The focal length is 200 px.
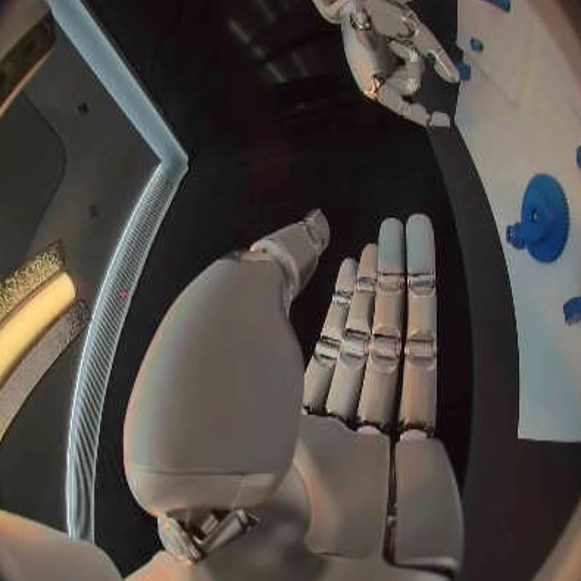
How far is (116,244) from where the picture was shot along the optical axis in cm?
114.0

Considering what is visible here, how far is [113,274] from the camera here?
109.3cm

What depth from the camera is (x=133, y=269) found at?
120.1 cm

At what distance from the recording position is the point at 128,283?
117.3cm

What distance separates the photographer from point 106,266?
1.07 meters

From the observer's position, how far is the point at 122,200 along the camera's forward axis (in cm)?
116.6

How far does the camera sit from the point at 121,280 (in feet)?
3.71

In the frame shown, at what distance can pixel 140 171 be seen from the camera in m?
1.26
